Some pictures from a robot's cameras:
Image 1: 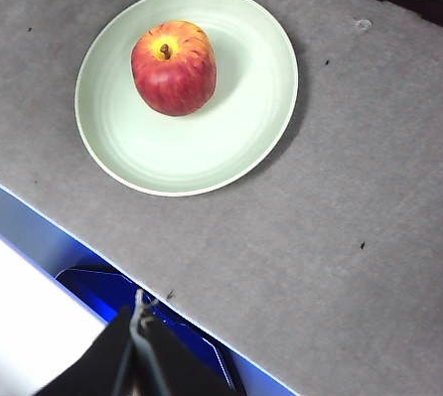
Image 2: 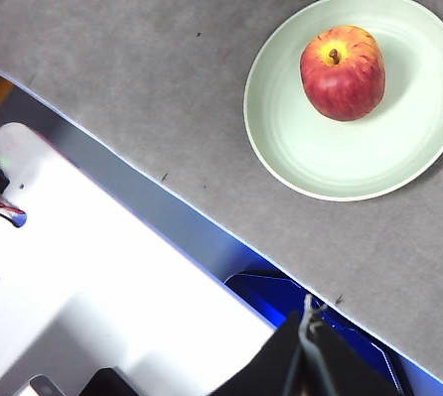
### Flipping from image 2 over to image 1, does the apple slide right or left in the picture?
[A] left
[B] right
A

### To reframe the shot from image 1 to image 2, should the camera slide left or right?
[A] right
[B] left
B

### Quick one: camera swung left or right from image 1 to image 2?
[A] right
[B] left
B

